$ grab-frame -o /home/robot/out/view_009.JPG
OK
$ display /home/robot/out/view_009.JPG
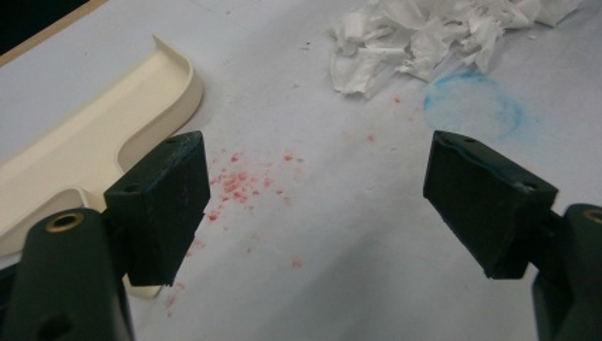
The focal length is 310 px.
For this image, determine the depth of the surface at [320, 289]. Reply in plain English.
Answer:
Close to 0.127 m.
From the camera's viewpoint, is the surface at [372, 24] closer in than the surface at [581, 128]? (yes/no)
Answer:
no
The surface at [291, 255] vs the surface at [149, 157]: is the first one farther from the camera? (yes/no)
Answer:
yes
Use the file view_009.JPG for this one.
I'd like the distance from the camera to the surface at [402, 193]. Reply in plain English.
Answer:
Roughly 0.140 m from the viewpoint.
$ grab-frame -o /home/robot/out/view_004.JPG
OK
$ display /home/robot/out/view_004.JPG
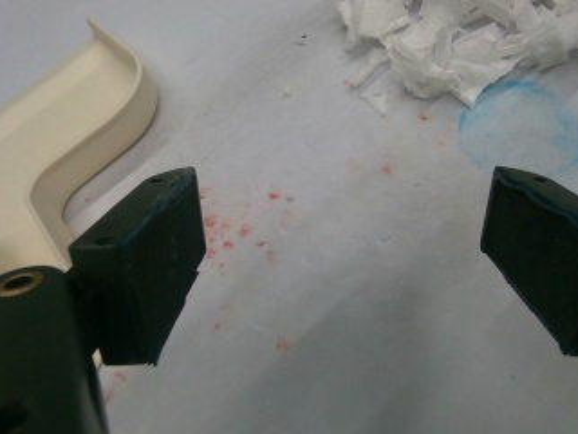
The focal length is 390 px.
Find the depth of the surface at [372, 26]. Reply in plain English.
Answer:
That's 0.185 m.
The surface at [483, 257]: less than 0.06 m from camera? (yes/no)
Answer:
no
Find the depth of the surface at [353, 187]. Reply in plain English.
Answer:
0.146 m or so.
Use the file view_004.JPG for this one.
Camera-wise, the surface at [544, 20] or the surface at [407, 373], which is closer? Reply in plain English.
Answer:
It's the surface at [407, 373].
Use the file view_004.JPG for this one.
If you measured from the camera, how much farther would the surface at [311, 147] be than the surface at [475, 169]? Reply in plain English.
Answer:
by 0.025 m
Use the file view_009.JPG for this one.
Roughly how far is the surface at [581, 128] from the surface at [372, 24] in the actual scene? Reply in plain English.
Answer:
About 0.130 m apart.
